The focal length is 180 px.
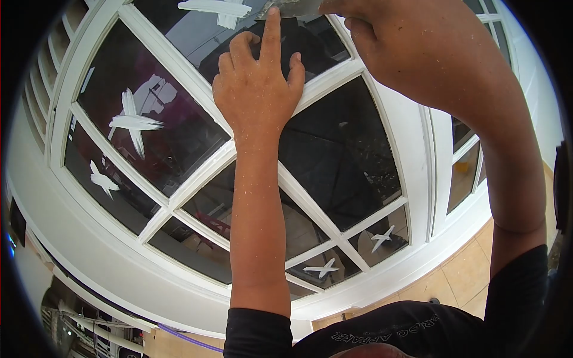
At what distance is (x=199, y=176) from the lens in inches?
10.94

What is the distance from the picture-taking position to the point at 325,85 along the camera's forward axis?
221 millimetres

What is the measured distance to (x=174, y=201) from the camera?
0.984ft

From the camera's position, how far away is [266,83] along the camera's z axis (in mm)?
175

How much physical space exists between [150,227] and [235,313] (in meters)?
0.276

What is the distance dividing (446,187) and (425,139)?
0.248m

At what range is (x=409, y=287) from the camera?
0.976m

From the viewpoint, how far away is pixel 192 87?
19.1 centimetres

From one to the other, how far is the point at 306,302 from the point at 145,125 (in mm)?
866

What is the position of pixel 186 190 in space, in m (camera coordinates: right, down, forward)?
(-0.177, 0.007, 0.290)

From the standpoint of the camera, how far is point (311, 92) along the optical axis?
0.735ft

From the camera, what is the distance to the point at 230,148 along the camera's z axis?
0.852ft

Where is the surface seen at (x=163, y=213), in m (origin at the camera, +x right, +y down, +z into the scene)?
(-0.250, 0.055, 0.308)

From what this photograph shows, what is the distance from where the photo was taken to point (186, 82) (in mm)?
185

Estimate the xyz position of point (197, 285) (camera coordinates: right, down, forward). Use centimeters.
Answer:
(-30.6, 33.8, 50.8)
